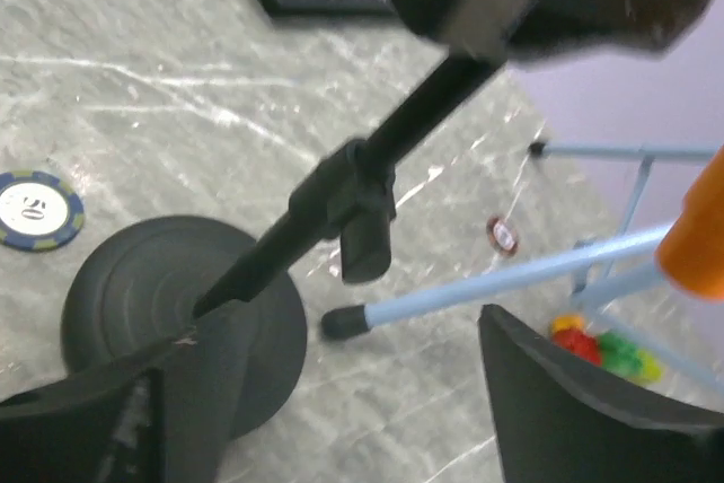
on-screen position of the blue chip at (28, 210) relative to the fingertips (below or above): above
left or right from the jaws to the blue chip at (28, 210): left
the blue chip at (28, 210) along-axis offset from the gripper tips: 2.8 in
